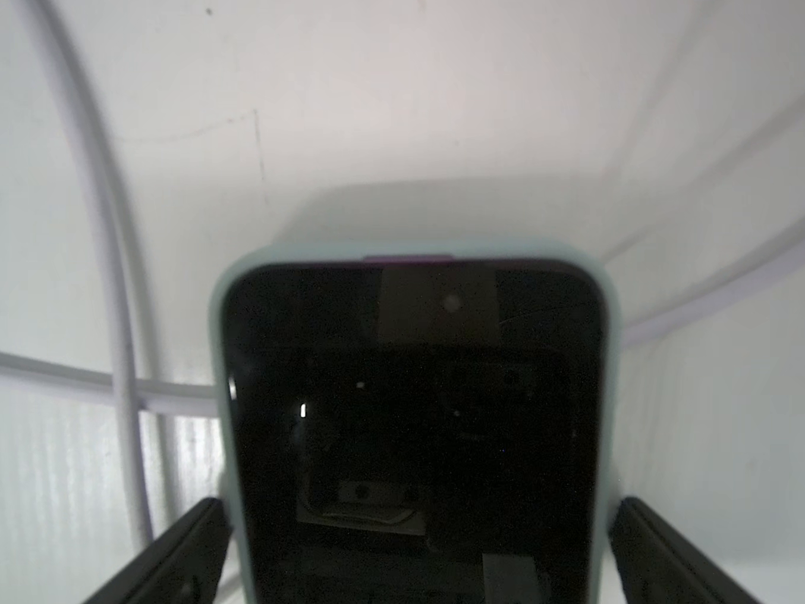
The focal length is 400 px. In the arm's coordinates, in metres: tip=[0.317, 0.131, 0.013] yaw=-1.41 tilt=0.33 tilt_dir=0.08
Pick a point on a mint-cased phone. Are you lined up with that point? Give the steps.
Mint-cased phone: at (412, 433)
Spot straight below the gripper: (420, 517)
Gap right in the picture ≈ -0.002 m
Gap up in the picture ≈ 0.026 m
Picture right, in the arm's axes = (cos(yaw), sin(yaw)) = (cos(-1.41), sin(-1.41)) = (0.160, -0.987)
Picture up, in the arm's axes = (-sin(yaw), cos(yaw)) = (0.987, 0.160)
Move = gap right × picture right + gap up × picture up = -0.002 × (0.160, -0.987) + 0.026 × (0.987, 0.160) = (0.025, 0.006) m
New position = tip + move = (0.317, 0.131) + (0.025, 0.006) = (0.342, 0.137) m
Length of the move = √(0.025² + 0.006²) = 0.026 m
Lined up (within 0.02 m)? 0.026 ≥ 0.02, so no
